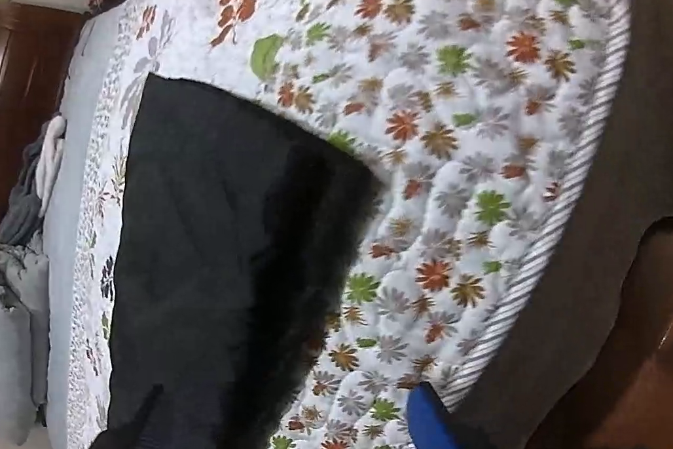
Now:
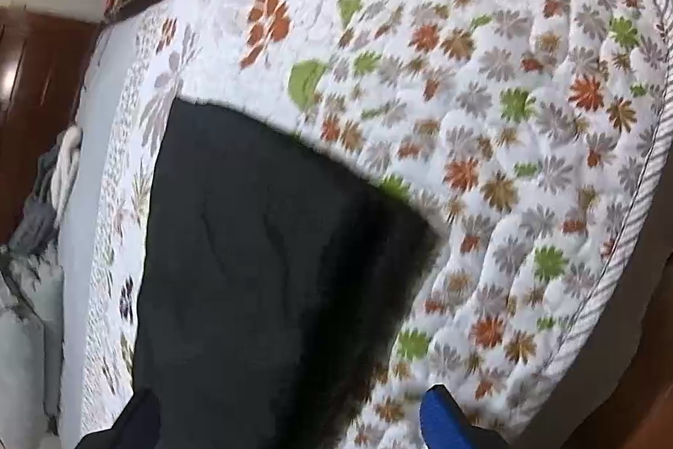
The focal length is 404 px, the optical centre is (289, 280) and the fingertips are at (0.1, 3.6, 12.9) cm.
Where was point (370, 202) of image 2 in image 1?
[312, 152]
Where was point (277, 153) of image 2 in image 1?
[234, 116]
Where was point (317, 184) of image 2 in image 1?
[269, 141]
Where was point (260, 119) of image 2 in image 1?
[224, 90]
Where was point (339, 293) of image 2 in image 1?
[288, 241]
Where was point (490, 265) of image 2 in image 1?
[433, 210]
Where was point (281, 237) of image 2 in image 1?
[237, 193]
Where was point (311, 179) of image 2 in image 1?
[264, 136]
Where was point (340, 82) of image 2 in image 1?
[294, 52]
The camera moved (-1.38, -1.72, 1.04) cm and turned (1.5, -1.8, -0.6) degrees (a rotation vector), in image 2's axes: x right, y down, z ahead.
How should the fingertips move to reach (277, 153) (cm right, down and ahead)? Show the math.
In image 1: (234, 116)
Lens distortion: too large to triangulate
Depth by eye ≈ 19.3 cm
Right of the camera ≈ -0.6 cm
Down from the camera ≈ -6.3 cm
Offset = (right, down, depth) − fingertips = (-0.6, -6.3, 19.3) − (0.1, 3.6, 12.9) = (-0.7, -9.9, 6.4) cm
Would closing now pinch that exact spot? no
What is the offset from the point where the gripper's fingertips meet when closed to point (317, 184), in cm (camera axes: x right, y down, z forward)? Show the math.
In image 1: (269, 141)
Lens distortion: small
Without the rotation = (269, 141) rotated by (-1.5, 1.8, 0.6) degrees = (283, 153)
Shift in x = 283 − 317 = -34 px
Pixels from centre = 283 − 289 = -6 px
Depth = (focal length × move right − pixels from centre × move ahead) / shift = (404 × (-1.38) − (-6) × 1.04) / (-34) = (-557.52 − (-6.24)) / (-34) = -551.28 / (-34) = 16.2 cm
Right of the camera = (x − centre x) × depth / focal length = (317 − 289) × 16.2 / 404 = 1.1 cm
Down from the camera = (y − centre y) × depth / focal length = (184 − 280) × 16.2 / 404 = -3.8 cm
Offset = (right, down, depth) − fingertips = (1.1, -3.8, 16.2) − (0.1, 3.6, 12.9) = (1.0, -7.4, 3.3) cm
Would closing now pinch that exact spot? no
